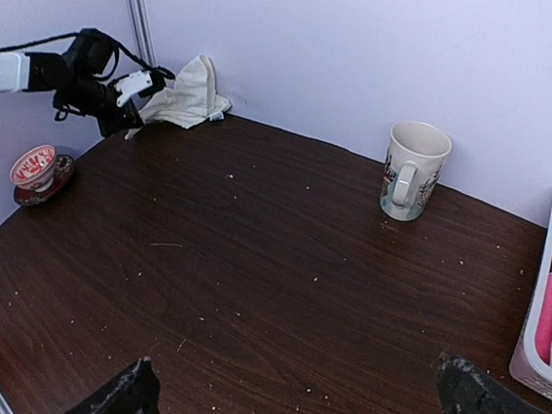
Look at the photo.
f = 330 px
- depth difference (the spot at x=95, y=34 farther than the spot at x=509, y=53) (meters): 0.08
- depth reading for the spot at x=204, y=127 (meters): 0.70
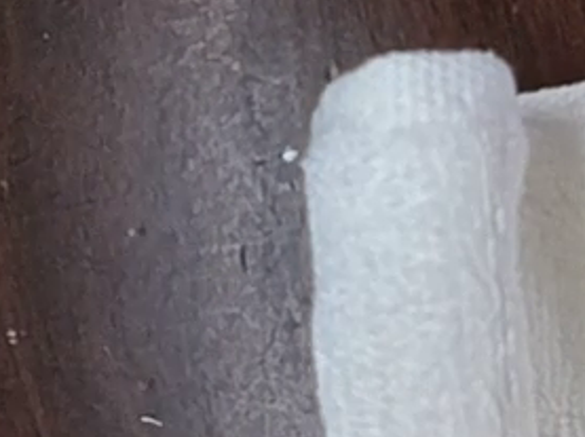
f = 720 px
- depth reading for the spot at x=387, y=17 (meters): 0.10
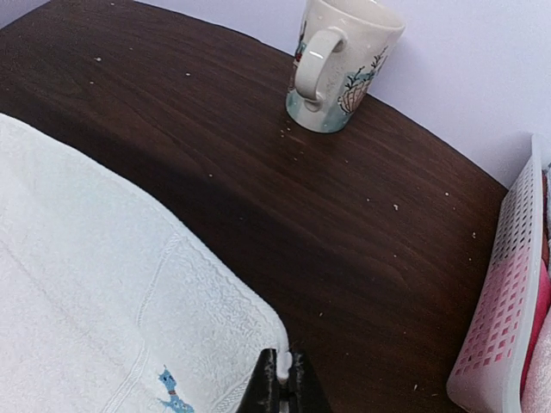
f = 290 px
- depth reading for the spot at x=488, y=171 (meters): 0.35
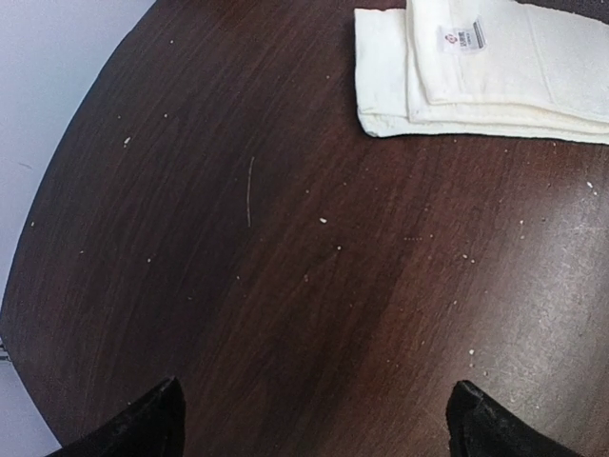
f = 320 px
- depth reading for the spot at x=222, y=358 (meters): 0.21
